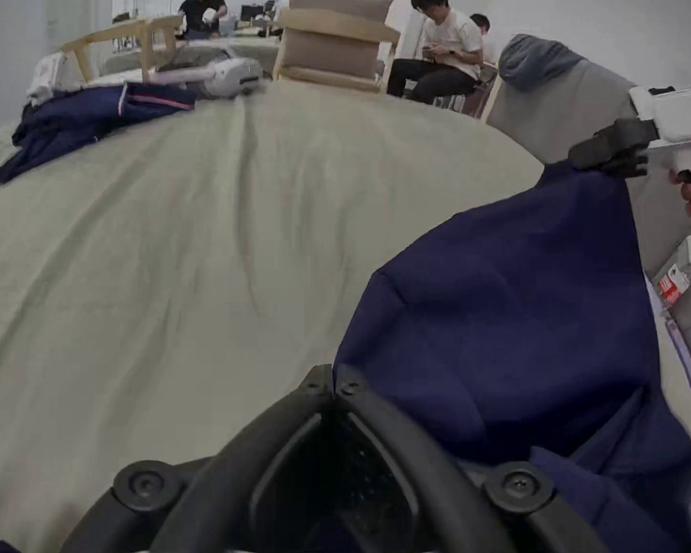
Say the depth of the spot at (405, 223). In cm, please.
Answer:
27.5 cm.
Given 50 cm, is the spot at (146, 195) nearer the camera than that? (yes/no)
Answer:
Yes.
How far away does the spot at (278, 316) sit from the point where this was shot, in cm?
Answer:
17.8 cm.
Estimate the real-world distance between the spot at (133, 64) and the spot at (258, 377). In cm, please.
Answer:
202.8 cm.
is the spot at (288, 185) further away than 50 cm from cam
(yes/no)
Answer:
No.
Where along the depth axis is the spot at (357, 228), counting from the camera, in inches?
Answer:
9.9 in.
